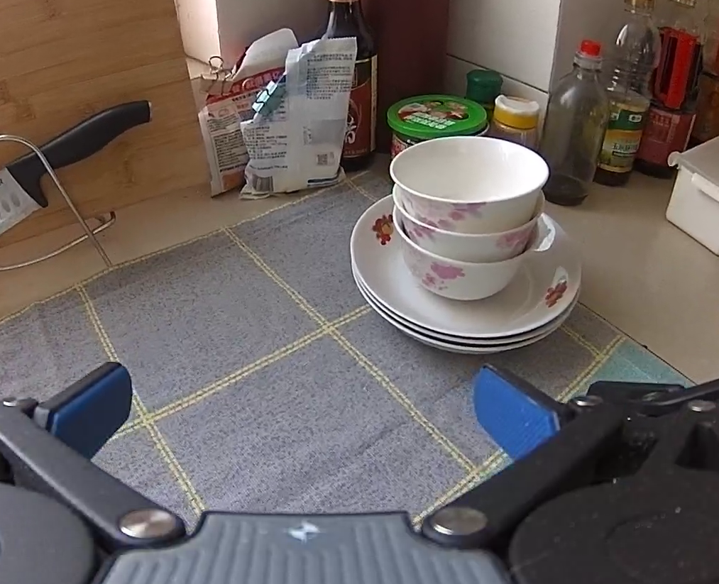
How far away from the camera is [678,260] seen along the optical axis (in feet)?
1.559

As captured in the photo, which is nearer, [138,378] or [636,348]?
[138,378]

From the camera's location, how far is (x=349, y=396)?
0.352 metres

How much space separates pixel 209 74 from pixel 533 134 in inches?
13.33

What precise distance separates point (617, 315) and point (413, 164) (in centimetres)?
21.8

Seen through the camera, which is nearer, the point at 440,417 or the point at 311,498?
the point at 311,498

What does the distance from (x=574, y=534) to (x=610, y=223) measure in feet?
1.748

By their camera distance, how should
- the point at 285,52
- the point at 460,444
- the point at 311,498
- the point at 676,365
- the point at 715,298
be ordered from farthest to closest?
the point at 285,52, the point at 715,298, the point at 676,365, the point at 460,444, the point at 311,498

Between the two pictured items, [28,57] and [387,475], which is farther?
[28,57]

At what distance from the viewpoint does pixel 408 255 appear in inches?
14.72

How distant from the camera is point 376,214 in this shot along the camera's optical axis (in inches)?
17.15

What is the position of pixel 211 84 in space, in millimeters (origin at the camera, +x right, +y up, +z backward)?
(-148, 209, -490)

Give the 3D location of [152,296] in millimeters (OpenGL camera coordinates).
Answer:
(-169, -5, -414)

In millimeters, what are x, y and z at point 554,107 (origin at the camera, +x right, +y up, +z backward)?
(202, 182, -490)

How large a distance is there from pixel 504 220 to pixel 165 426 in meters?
0.256

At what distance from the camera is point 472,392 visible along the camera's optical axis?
1.169 feet

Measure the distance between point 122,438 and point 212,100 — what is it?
1.152 ft

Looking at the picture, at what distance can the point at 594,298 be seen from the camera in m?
0.432

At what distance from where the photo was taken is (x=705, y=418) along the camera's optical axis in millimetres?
84

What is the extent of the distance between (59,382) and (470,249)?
304 mm

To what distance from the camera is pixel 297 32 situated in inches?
21.77

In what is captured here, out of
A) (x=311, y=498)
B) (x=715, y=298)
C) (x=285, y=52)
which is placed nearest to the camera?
(x=311, y=498)

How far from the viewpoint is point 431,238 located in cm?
34.2
